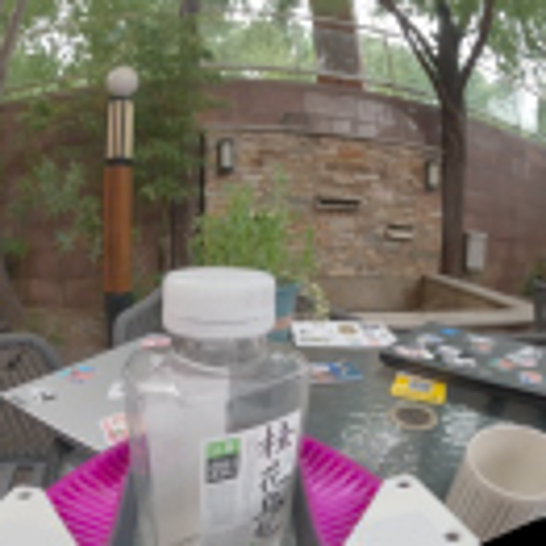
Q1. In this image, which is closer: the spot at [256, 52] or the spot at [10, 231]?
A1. the spot at [10, 231]

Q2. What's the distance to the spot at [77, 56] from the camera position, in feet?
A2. 7.7 ft

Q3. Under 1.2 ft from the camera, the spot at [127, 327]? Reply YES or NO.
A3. NO

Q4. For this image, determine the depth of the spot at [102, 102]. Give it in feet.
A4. 8.1 ft

